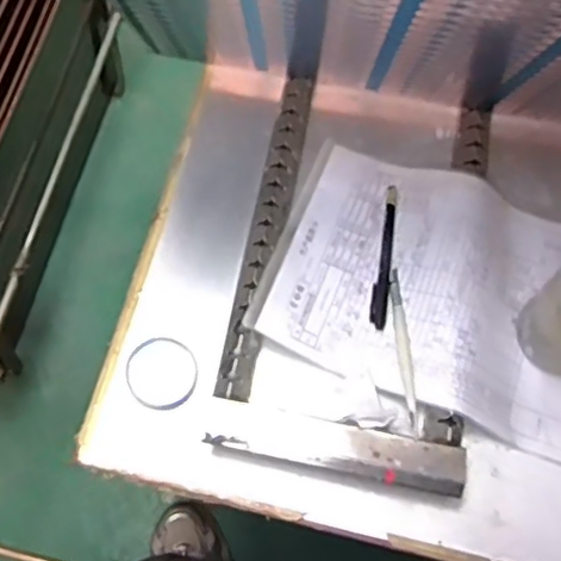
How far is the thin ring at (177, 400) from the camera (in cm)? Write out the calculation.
Edges: (161, 336), (161, 411)
Real size parallel to the image plane ≈ 6.0 cm
Apparent size = 411 - 336 = 75 px
Focal length ≈ 730 px
Depth = focal length * real size / apparent size = 730 * 6.0 / 75 = 58.4 cm
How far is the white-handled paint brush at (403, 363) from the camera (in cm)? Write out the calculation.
Edges: (391, 268), (415, 437)
Real size parallel to the image plane ≈ 14.0 cm
Apparent size = sqrt((415 - 391)^2 + (437 - 268)^2) = 171 px
Depth = focal length * real size / apparent size = 730 * 14.0 / 171 = 59.8 cm
